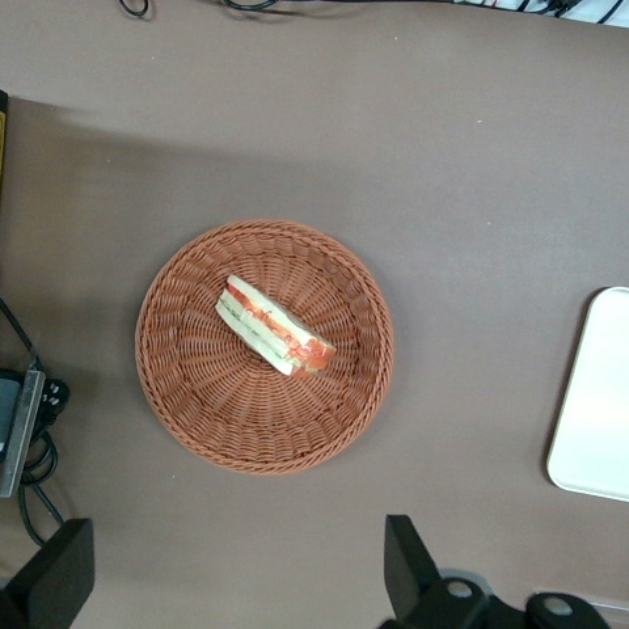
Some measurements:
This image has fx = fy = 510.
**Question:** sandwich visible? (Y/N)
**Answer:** Y.

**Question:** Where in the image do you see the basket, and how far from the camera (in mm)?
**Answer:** (254, 419), 627 millimeters

